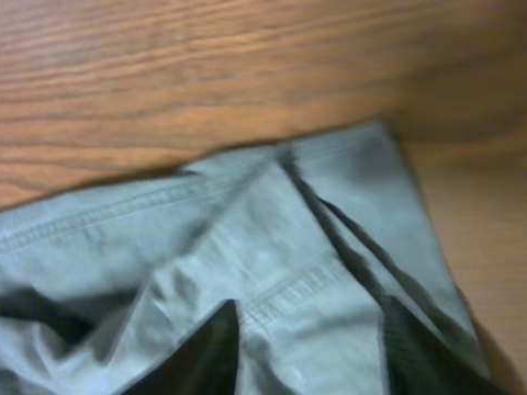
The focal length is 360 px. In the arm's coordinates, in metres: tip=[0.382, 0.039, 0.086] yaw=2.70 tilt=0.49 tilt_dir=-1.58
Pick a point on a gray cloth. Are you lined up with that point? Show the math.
Gray cloth: at (103, 268)
Where the gripper would land: (347, 265)
Offset right in the picture: about -0.150 m
Offset up in the picture: about -0.009 m
Picture right, in the arm's axes = (cos(yaw), sin(yaw)) = (cos(2.70), sin(2.70)) = (-0.904, 0.427)
Picture up, in the arm's axes = (-sin(yaw), cos(yaw)) = (-0.427, -0.904)
Move = offset right * picture right + offset up * picture up = -0.150 * (-0.904, 0.427) + (-0.009) * (-0.427, -0.904) = (0.139, -0.056) m
New position = tip + move = (0.382, 0.039) + (0.139, -0.056) = (0.521, -0.017) m
Distance to move = sqrt(0.139^2 + (-0.056)^2) = 0.150 m
Lined up (within 0.02 m)? 0.150 >= 0.02, so no
